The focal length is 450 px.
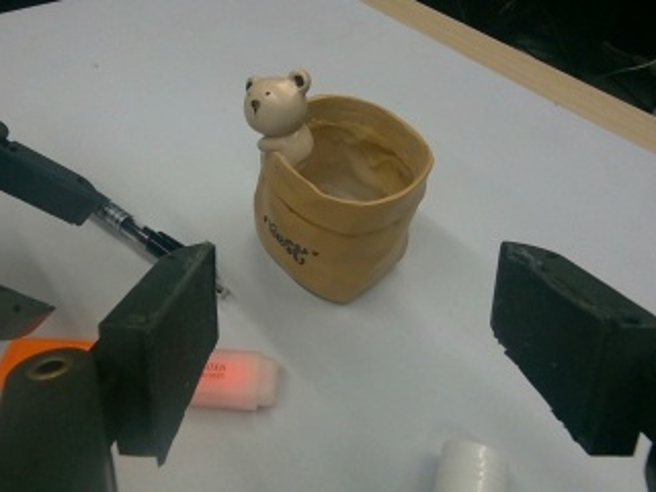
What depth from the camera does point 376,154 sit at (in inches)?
9.18

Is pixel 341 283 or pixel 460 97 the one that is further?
pixel 460 97

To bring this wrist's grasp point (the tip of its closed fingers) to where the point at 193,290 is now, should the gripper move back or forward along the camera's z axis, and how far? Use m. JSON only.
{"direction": "back", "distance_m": 0.029}

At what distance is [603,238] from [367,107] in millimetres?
177

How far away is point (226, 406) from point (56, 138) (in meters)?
0.233

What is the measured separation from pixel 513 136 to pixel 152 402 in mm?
341

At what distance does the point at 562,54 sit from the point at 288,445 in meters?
1.879

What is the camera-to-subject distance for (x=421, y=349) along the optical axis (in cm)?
22.2

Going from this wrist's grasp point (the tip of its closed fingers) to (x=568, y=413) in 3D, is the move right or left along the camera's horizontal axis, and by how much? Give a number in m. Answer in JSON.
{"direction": "right", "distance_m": 0.036}

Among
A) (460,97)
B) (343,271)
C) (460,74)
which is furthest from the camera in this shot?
(460,74)

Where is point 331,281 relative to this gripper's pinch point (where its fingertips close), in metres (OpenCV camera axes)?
(-0.004, 0.009, 0.106)

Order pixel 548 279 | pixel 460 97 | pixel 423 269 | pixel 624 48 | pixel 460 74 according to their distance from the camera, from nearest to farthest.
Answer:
pixel 548 279 → pixel 423 269 → pixel 460 97 → pixel 460 74 → pixel 624 48

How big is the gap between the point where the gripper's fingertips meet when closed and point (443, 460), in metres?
0.105

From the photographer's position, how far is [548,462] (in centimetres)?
19.3

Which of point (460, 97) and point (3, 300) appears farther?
point (460, 97)

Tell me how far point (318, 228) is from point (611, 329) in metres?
0.135

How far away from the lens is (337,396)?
20.4cm

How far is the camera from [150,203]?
27.0cm

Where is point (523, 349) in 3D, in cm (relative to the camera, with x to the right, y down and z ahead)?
(3.9, 2.1, 8.9)

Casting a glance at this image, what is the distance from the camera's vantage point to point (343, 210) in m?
0.180

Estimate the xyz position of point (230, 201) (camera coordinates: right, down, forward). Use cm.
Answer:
(-6.1, -2.8, 27.7)

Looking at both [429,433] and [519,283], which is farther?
[429,433]

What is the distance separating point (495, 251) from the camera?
0.268 meters

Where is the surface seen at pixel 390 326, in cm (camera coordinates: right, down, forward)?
(3.2, 4.1, 22.9)

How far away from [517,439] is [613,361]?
0.494 ft

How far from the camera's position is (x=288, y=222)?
20.5 centimetres

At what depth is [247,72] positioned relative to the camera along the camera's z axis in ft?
1.228
